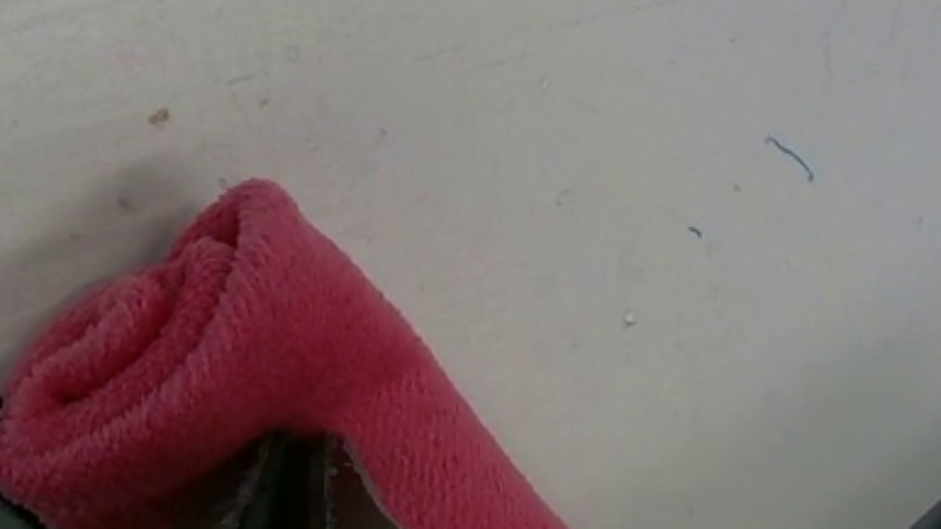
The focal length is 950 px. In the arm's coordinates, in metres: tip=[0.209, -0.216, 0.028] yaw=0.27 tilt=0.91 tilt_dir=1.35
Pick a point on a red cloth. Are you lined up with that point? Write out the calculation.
Red cloth: at (252, 332)
Spot straight below the gripper: (236, 421)
Error right in the image ≈ -0.014 m
Error up in the image ≈ 0.020 m
Image right, in the arm's axes = (cos(yaw), sin(yaw)) = (cos(0.27), sin(0.27)) = (0.964, 0.267)
Image up, in the arm's axes = (-sin(yaw), cos(yaw)) = (-0.267, 0.964)
Move = error right · image right + error up · image up = -0.014 · (0.964, 0.267) + 0.020 · (-0.267, 0.964) = (-0.019, 0.016) m
New position = tip + move = (0.209, -0.216) + (-0.019, 0.016) = (0.190, -0.200) m
Distance to move = √((-0.019)² + 0.016²) = 0.025 m
Lined up (within 0.02 m)? 0.025 ≥ 0.02, so no
